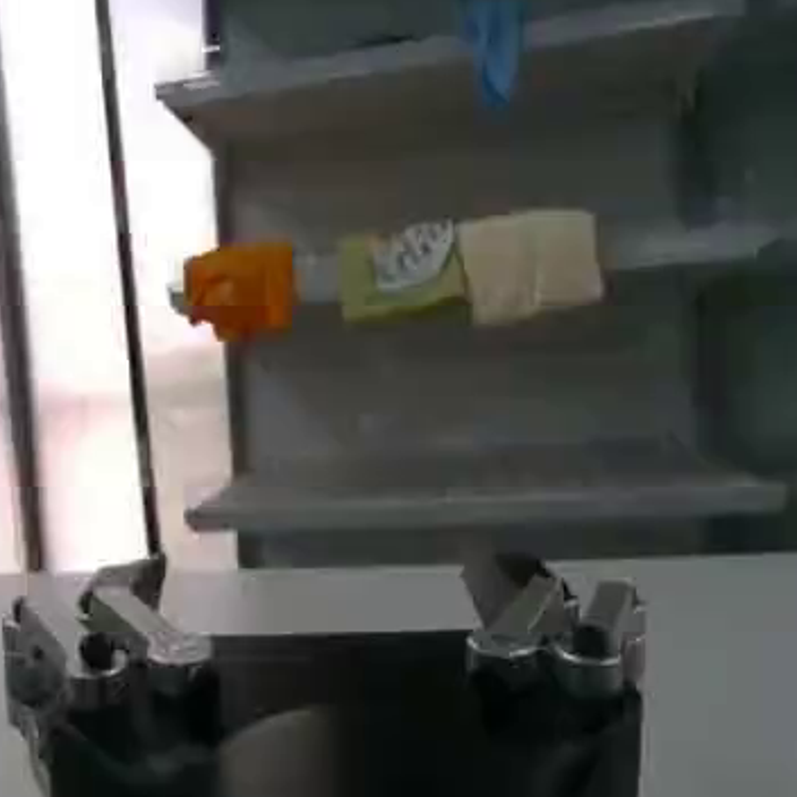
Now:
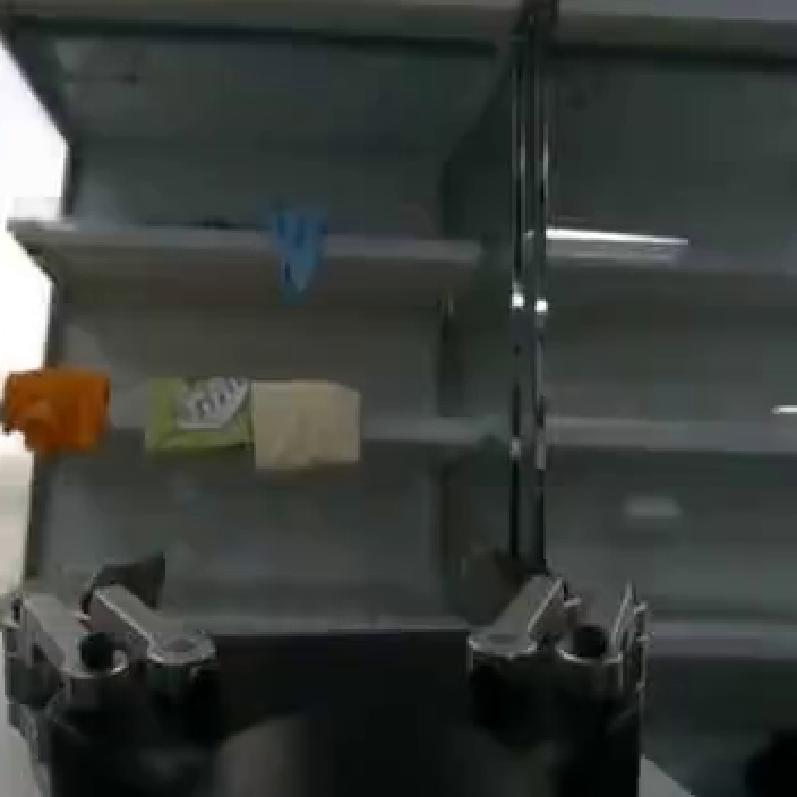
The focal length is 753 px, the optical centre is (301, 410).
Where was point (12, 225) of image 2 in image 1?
[160, 92]
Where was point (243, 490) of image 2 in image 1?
[461, 349]
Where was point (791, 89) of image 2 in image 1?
out of view
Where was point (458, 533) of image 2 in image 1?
[728, 371]
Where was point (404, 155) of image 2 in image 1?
out of view
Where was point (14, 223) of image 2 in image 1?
[162, 88]
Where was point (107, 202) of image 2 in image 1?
[258, 42]
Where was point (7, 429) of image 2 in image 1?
[194, 320]
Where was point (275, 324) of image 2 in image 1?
[468, 155]
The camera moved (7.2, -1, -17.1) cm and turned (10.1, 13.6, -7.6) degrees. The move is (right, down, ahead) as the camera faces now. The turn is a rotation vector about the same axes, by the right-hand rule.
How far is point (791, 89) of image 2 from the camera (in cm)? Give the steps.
Match in image 1: out of view, so can't triangulate
Estimated depth ~ 146.1 cm
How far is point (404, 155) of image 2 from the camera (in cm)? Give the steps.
Match in image 1: out of view, so can't triangulate
Estimated depth ~ 179.9 cm
